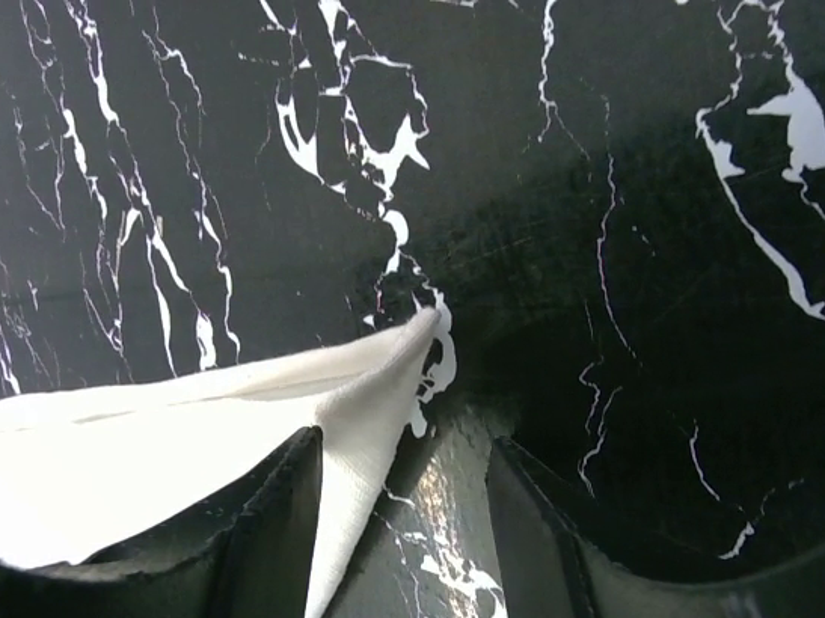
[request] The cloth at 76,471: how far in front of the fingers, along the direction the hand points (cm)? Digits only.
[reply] 8.5
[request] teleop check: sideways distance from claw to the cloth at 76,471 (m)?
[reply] left by 0.180
